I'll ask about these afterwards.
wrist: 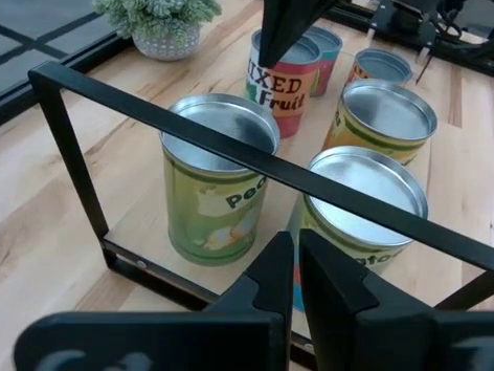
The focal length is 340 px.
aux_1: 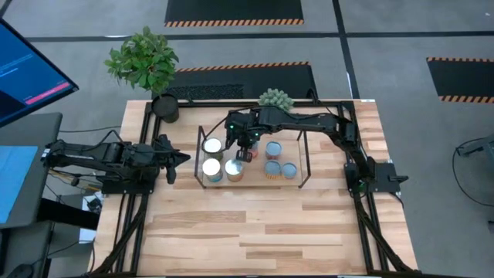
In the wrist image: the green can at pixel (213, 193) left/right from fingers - Left 3.8 cm
